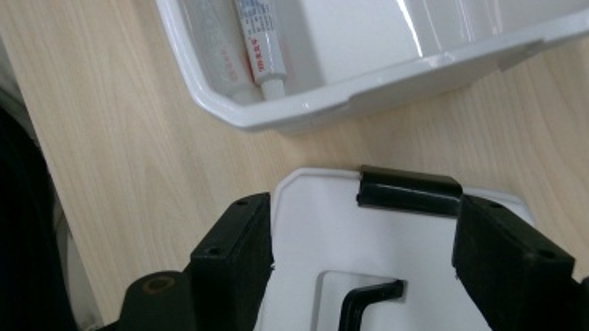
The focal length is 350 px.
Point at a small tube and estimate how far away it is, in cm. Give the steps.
Location: (258, 40)
Edges: (249, 50), (279, 44)
Span in the image = √((279 - 249)² + (50 - 44)²) = 31 px
Real span ≈ 2.0 cm
Depth = focal length × real span / span in the image = 350 × 2.0 / 31 = 22.6 cm
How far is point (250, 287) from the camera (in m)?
0.081
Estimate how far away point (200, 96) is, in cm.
10.6
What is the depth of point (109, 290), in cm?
25.2
